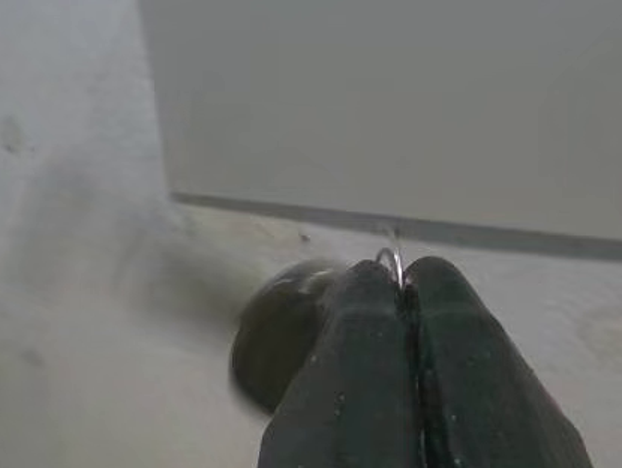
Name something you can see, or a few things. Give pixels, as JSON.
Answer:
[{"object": "thin wire key ring", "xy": [390, 258]}]

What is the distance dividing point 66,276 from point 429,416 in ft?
1.37

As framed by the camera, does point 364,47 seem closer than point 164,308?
Yes

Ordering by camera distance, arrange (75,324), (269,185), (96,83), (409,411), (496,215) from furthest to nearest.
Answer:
(75,324), (96,83), (269,185), (496,215), (409,411)

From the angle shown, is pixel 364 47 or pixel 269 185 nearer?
pixel 364 47

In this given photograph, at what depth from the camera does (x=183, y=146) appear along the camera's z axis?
338 mm

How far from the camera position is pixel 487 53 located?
9.13 inches

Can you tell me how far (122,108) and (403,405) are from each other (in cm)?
32.7

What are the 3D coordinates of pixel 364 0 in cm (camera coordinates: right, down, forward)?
(2.3, -9.7, 25.3)

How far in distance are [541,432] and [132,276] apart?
0.37m

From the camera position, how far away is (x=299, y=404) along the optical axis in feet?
0.21

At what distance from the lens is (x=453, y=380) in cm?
6.4

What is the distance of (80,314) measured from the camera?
0.44 meters

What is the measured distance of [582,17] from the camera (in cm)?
21.0

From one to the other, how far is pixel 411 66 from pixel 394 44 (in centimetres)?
1.2

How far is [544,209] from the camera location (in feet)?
0.79

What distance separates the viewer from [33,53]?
0.38 meters

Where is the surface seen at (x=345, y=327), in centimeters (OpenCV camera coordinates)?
(0.4, 1.2, 7.4)
